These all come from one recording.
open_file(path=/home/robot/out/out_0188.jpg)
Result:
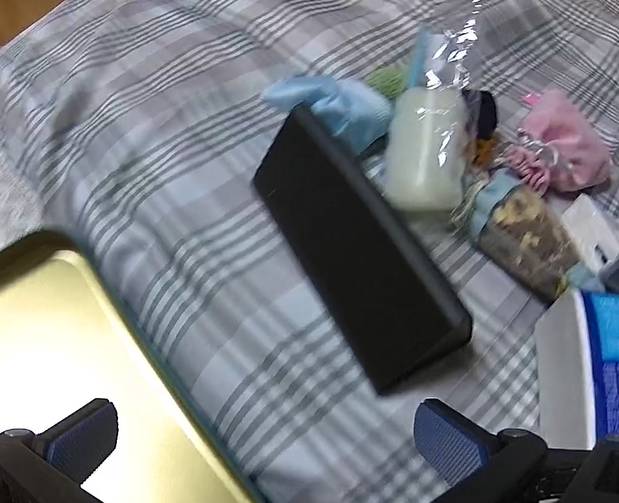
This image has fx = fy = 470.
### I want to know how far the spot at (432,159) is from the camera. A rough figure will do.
approx. 11in

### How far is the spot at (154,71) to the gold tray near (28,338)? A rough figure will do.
approx. 10in

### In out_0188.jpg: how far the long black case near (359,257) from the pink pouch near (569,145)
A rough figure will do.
approx. 8in

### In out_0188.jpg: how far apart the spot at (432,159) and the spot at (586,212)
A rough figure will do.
approx. 4in

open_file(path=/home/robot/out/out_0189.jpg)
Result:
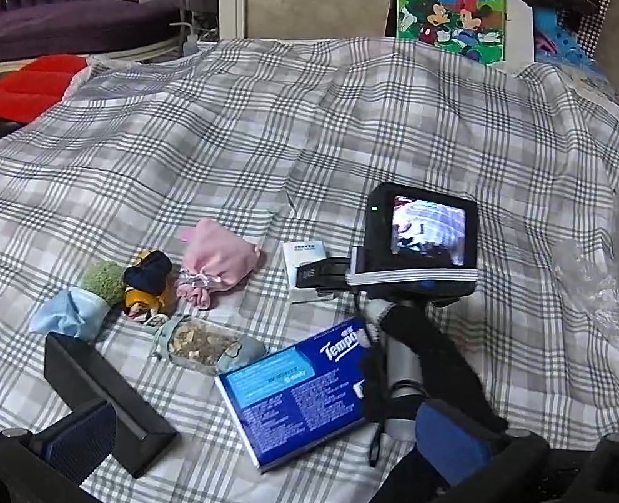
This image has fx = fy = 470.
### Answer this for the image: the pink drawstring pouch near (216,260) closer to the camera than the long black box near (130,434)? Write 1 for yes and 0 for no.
0

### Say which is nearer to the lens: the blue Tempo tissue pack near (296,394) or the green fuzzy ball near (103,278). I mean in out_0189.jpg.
the blue Tempo tissue pack

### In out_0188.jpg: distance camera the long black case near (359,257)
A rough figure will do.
approx. 9in

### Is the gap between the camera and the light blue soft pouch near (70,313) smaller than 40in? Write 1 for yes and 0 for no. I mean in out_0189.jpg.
1

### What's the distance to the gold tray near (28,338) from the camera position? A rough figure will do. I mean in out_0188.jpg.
approx. 12in

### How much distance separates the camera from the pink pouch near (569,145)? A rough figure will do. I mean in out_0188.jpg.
approx. 12in

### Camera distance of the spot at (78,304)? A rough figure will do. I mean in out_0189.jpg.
approx. 19in

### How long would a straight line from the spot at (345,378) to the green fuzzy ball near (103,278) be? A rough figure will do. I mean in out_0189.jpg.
approx. 12in

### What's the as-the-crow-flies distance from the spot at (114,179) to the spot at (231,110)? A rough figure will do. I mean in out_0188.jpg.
approx. 4in

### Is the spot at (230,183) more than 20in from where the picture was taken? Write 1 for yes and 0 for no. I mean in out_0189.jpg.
1

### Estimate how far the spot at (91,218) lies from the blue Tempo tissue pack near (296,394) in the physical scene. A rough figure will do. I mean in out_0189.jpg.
approx. 16in

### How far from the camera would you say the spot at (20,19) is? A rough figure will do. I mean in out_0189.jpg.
approx. 58in

